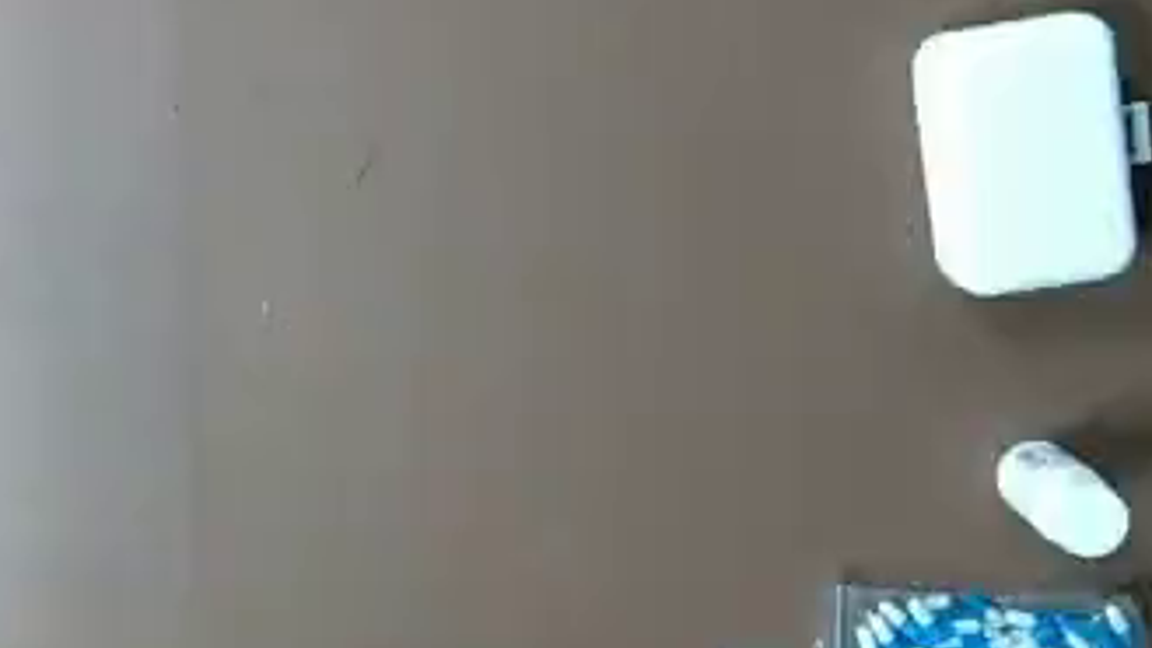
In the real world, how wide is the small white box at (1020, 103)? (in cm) about 7.7 cm
